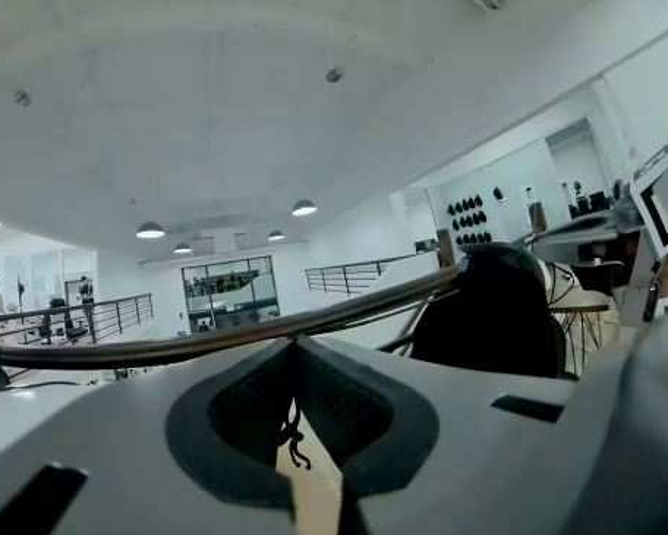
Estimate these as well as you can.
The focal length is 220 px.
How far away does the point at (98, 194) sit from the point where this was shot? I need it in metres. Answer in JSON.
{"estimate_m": 2.41}
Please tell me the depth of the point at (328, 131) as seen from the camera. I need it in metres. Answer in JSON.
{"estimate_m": 3.44}
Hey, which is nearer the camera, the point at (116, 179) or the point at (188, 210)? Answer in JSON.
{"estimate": "point at (116, 179)"}
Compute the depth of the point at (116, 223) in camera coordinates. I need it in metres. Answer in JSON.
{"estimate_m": 3.33}
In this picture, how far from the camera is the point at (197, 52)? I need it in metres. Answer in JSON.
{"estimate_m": 1.33}
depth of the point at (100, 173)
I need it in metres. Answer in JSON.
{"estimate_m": 2.13}
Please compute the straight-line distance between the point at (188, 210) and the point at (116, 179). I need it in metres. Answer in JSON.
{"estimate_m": 2.05}
